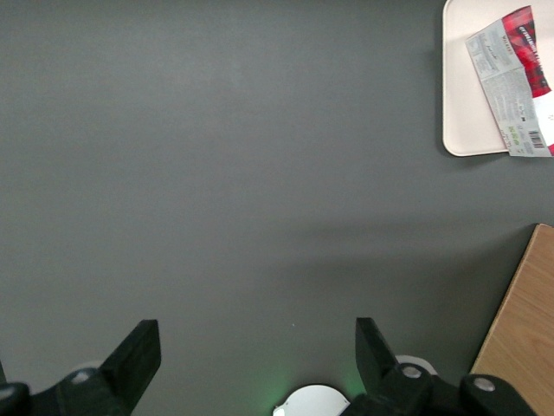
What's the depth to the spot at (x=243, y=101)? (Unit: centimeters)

58.3 centimeters

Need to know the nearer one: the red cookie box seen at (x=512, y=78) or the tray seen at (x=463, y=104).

the red cookie box

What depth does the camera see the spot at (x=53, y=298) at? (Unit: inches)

27.0 inches

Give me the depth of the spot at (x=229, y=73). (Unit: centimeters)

57.2 centimeters

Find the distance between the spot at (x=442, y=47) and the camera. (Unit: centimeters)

55.4 centimeters

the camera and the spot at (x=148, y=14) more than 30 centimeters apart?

yep

